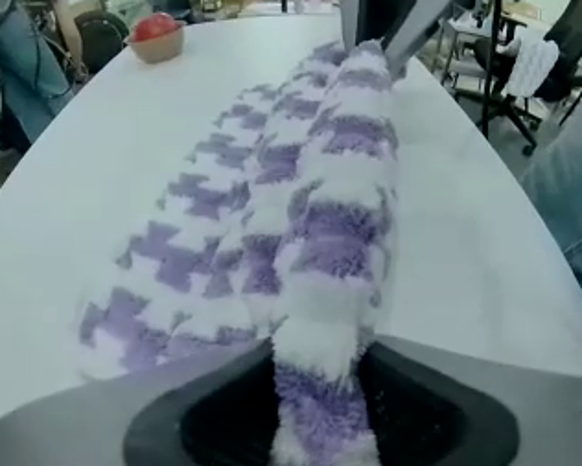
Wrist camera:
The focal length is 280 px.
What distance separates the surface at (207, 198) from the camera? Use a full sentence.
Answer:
The surface at (207, 198) sits 221mm from the camera.
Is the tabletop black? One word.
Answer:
No
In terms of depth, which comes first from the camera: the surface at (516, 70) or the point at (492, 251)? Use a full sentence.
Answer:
Looking at the surface at (516, 70) and the point at (492, 251), the camera sits closer to the point at (492, 251).
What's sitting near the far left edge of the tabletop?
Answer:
It's a small tan bowl with something red in it.
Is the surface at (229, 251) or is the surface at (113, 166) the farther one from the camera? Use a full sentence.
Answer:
Between the surface at (113, 166) and the surface at (229, 251), the one that lies farther from the camera is the surface at (113, 166).
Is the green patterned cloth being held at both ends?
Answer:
It's purple and white, not green.
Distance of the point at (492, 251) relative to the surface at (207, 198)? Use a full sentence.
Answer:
Going straight from the surface at (207, 198) to the point at (492, 251) covers 230mm.
